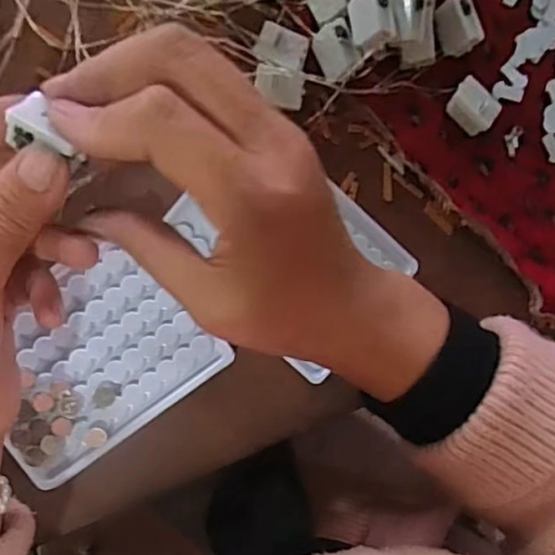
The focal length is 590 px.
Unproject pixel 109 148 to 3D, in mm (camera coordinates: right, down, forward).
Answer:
(-58, -40, 212)

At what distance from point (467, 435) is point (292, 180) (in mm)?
145

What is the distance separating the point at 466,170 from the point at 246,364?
0.172m

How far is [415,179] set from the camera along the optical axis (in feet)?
1.224

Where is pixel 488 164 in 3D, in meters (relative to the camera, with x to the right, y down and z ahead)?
(0.124, -0.060, 0.377)

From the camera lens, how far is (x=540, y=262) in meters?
0.368

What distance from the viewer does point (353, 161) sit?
378mm

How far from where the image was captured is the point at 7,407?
0.242 m

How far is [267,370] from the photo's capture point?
1.111 feet

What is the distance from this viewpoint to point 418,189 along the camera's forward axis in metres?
0.377

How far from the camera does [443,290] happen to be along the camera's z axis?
1.215 feet

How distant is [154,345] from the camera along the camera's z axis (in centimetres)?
32.3

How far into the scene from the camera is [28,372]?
31.0cm

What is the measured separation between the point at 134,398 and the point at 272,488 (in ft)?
0.383

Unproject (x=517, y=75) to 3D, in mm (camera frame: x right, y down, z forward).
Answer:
(140, -110, 389)

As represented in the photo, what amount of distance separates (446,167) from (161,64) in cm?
20.8

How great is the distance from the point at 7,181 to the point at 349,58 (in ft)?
0.680

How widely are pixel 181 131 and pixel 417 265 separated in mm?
199
